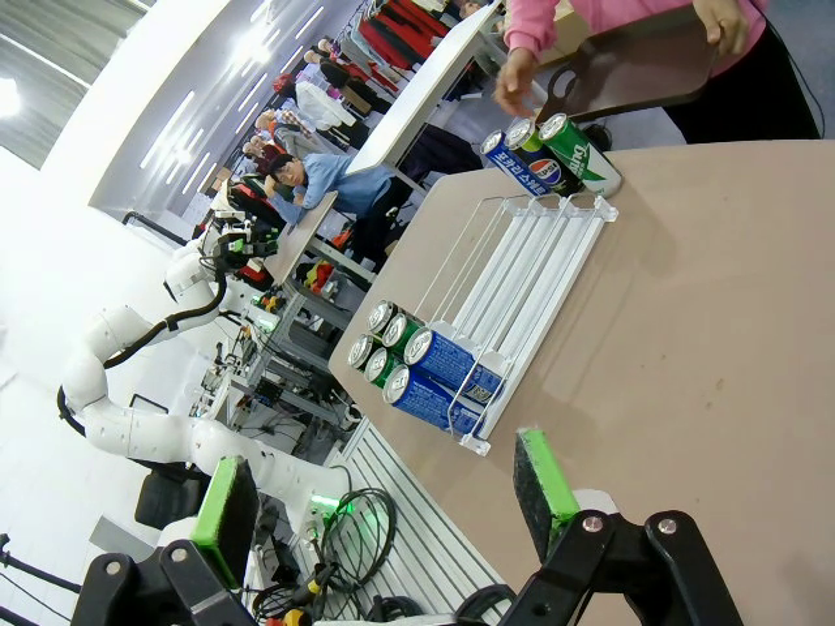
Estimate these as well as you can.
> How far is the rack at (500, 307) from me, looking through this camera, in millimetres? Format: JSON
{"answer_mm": 718}
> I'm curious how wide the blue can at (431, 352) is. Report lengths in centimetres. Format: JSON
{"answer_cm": 5.0}
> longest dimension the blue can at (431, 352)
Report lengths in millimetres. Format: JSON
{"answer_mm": 132}
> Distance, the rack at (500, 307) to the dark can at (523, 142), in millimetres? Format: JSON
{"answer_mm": 251}
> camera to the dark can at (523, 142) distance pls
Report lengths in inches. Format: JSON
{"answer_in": 25.5}
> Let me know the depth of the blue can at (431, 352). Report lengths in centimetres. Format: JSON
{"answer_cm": 55.9}
